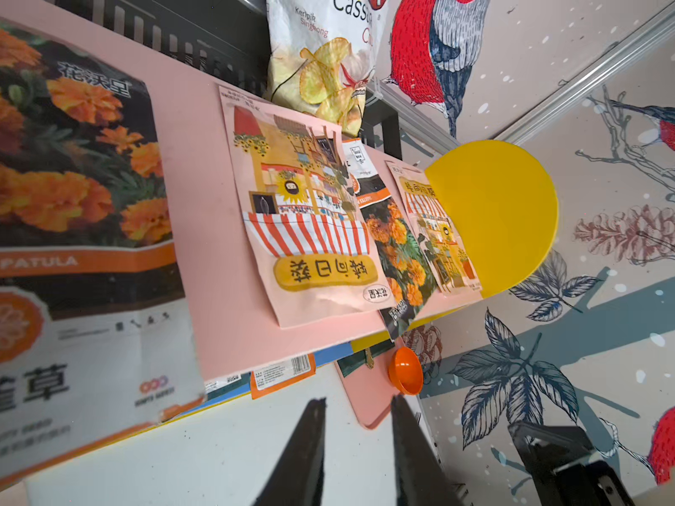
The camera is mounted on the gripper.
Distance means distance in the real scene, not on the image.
Could you work out the distance between point x=454, y=269 and point x=224, y=299? No need to be exact.
=> It comes to 28 cm.
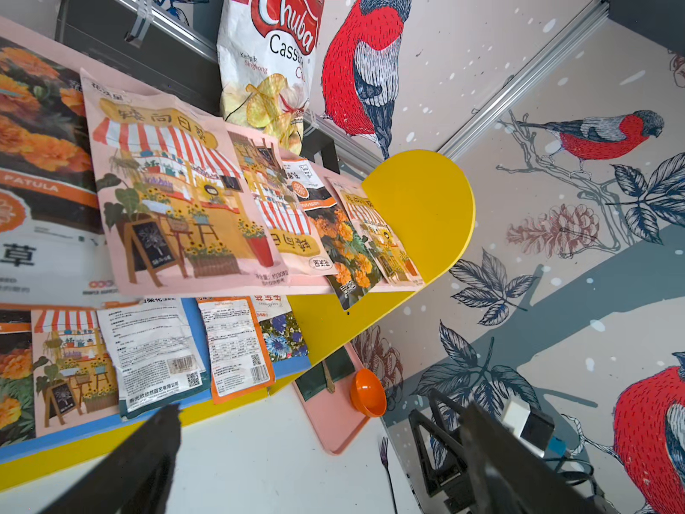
Could you work out the distance between point x=317, y=377 and point x=17, y=184? No need to be exact.
=> It comes to 70 cm.
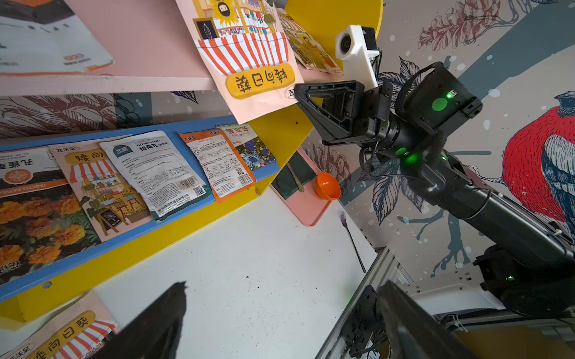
Could you work out the distance between point x=257, y=237 and point x=226, y=293? No need to be exact.
=> It comes to 15 cm.
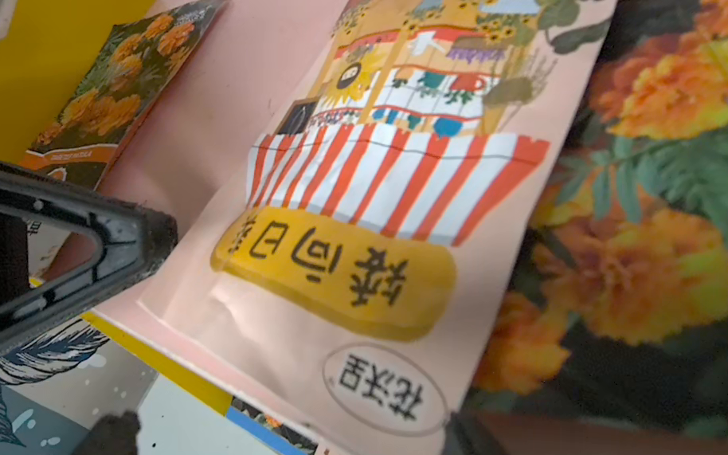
Could you work out the distance between point x=395, y=119 and point x=445, y=193? No need to be exact.
=> It comes to 3 cm.
